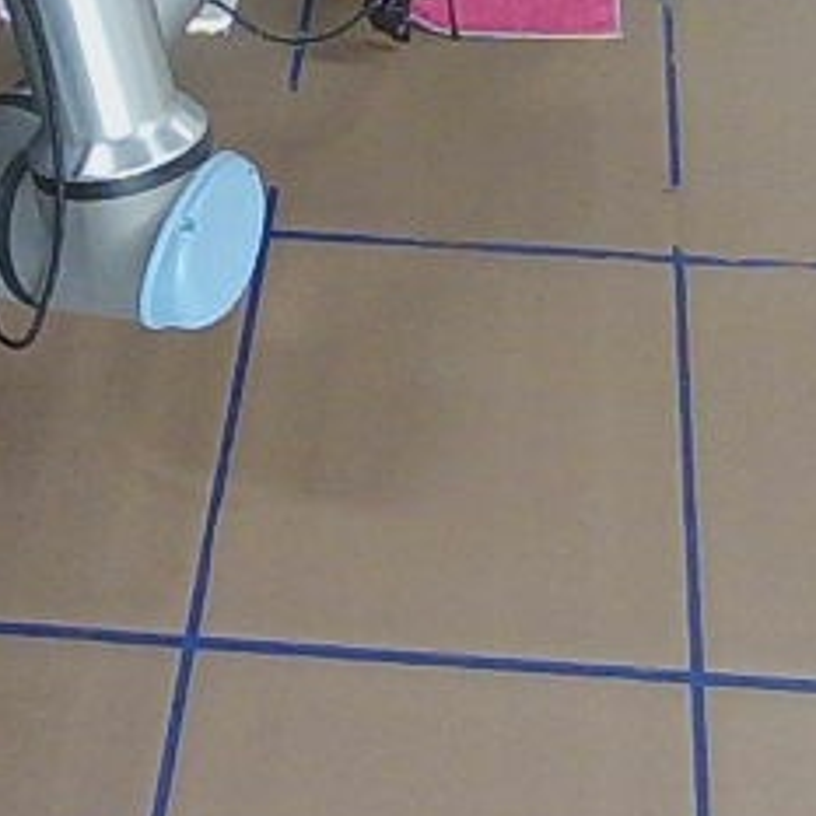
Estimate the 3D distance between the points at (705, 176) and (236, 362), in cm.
50.4
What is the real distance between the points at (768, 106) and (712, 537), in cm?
49.8
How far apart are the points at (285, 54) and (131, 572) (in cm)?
59.7
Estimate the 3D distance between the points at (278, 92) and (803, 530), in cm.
68.5
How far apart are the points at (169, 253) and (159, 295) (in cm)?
3.1
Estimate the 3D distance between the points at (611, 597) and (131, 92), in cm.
56.3
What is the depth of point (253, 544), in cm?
107.4
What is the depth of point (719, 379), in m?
1.164
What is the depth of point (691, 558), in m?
1.064
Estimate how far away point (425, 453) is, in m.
1.121
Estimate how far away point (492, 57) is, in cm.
139.5
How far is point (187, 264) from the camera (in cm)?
79.2
